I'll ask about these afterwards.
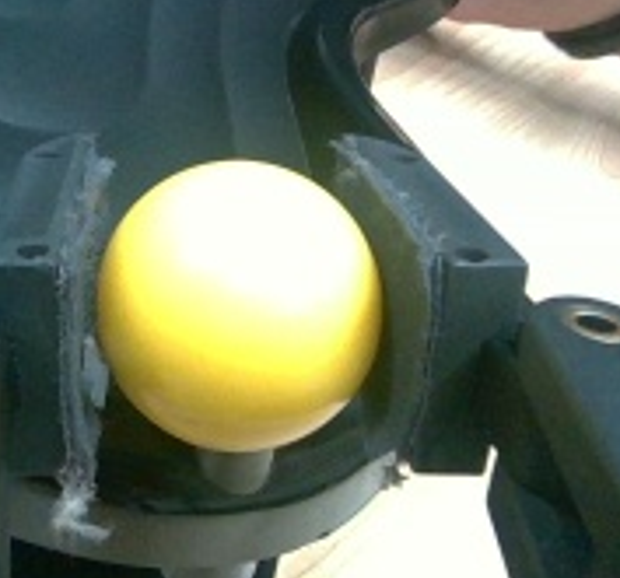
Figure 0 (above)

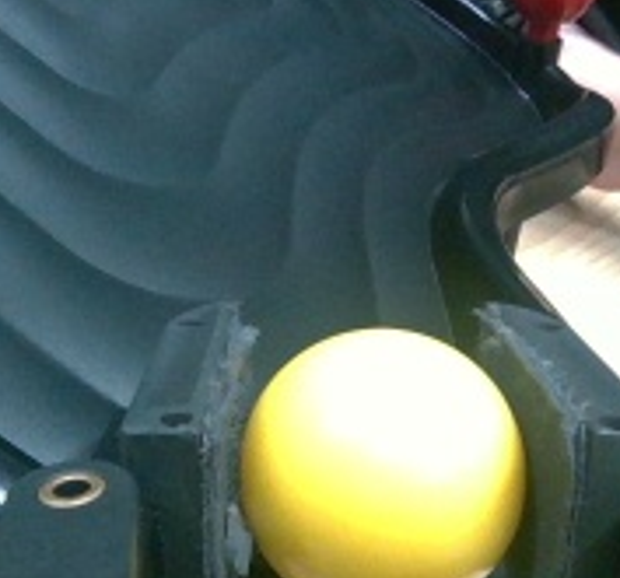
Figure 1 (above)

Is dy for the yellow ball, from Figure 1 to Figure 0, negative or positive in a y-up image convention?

positive

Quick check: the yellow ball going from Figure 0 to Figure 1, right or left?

right

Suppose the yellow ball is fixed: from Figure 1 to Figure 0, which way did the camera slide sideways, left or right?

right

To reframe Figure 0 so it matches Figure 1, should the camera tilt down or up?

up

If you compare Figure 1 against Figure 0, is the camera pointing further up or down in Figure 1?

up

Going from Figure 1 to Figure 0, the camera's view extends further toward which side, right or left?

right

